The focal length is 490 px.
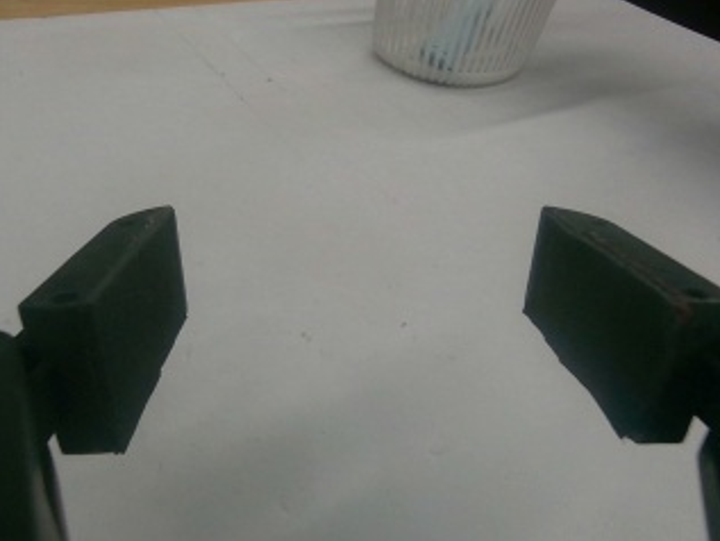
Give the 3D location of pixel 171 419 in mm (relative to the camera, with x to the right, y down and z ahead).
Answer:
(-60, 47, 153)

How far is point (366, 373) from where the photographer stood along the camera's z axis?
7.03 inches

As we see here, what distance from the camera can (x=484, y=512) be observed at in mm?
152

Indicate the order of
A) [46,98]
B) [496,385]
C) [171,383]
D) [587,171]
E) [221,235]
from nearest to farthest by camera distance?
[171,383], [496,385], [221,235], [46,98], [587,171]

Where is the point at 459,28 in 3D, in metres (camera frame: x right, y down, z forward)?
(0.065, -0.158, 0.325)

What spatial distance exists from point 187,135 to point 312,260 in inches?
4.41

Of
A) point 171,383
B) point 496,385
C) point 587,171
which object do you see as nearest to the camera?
point 171,383

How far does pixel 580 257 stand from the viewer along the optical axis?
93 mm

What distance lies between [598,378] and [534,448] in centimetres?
9.2

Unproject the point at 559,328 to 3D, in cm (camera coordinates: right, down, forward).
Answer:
(3.9, 1.1, 9.9)

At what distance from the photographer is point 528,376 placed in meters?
0.19

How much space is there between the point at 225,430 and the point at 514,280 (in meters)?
0.14

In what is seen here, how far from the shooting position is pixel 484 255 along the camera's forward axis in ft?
0.77

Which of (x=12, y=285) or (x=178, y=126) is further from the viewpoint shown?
(x=178, y=126)

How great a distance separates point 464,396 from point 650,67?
17.23 inches

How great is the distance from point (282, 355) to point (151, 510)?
0.06 meters

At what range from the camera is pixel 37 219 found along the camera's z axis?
0.20 m

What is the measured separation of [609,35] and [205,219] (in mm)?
493

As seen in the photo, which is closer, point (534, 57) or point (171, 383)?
point (171, 383)

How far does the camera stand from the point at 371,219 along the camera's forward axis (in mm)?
240

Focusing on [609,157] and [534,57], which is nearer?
[609,157]

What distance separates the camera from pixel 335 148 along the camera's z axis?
0.28 metres

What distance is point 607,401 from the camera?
0.290ft
